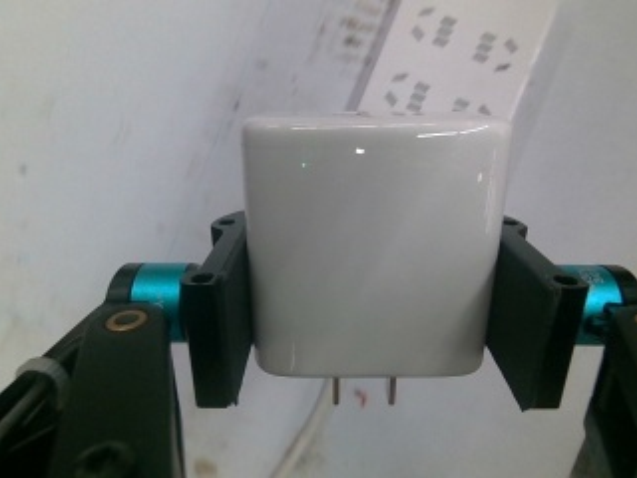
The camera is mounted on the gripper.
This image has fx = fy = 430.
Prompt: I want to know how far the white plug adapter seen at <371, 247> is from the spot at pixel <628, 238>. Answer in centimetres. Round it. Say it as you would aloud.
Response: twenty-seven centimetres

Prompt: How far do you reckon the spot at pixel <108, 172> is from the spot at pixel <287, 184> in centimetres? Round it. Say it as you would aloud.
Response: twenty-five centimetres

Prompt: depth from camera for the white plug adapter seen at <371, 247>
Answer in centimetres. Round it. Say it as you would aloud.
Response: nine centimetres

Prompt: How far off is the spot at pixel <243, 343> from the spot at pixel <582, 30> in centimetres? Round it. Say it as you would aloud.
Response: thirty-one centimetres

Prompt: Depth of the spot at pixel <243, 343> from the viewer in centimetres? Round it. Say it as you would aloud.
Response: nine centimetres

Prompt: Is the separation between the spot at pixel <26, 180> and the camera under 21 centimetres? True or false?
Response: false

